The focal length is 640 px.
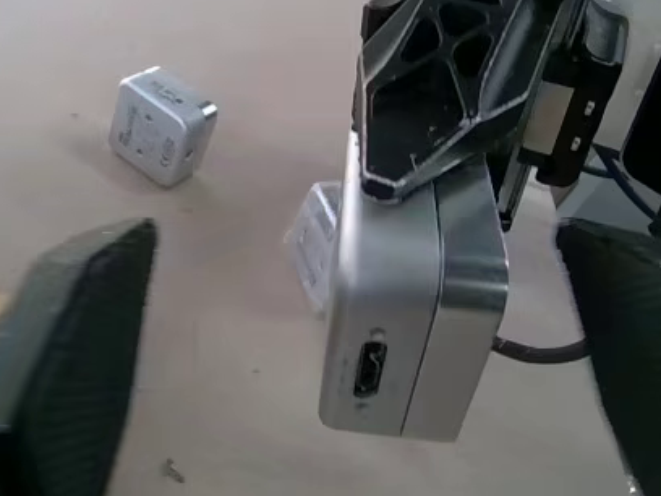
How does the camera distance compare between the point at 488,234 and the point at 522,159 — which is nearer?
the point at 488,234

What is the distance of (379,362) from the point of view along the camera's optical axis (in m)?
0.098

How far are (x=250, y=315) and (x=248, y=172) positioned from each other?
0.283 ft

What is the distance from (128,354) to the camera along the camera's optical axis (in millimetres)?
91

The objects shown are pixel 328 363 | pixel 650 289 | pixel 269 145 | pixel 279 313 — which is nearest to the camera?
pixel 650 289

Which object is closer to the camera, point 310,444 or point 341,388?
point 341,388

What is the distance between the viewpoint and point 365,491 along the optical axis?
216 millimetres

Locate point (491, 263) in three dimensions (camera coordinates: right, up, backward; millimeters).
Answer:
(23, -2, -91)

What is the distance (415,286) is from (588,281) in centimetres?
3.0

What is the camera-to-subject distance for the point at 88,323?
7.4 centimetres

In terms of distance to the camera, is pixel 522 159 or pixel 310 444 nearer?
pixel 522 159

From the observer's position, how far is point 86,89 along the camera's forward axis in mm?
302

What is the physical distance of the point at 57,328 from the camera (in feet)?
0.221

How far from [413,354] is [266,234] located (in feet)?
0.629

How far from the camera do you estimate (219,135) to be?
0.318 m

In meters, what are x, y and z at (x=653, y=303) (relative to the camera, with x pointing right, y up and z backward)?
(0.039, -0.007, -0.080)

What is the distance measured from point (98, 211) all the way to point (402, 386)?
0.189 meters

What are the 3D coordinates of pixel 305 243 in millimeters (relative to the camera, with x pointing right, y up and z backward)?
(-10, 2, -266)

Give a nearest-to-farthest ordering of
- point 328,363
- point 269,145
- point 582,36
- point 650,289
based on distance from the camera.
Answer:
1. point 650,289
2. point 328,363
3. point 582,36
4. point 269,145

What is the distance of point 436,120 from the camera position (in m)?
0.098

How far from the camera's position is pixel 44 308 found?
0.069 meters
